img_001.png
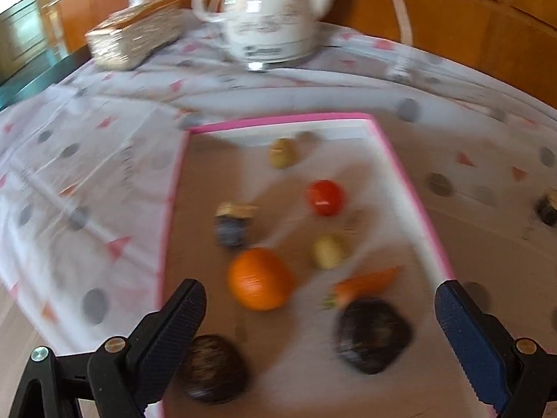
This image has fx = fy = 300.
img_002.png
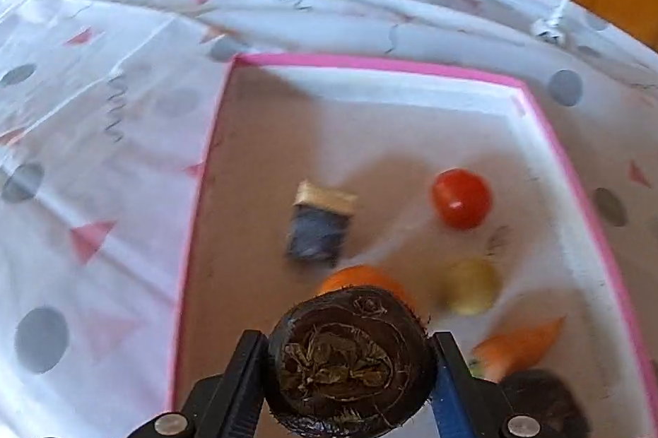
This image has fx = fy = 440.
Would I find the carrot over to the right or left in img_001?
Right
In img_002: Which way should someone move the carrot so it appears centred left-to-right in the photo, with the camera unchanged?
Left
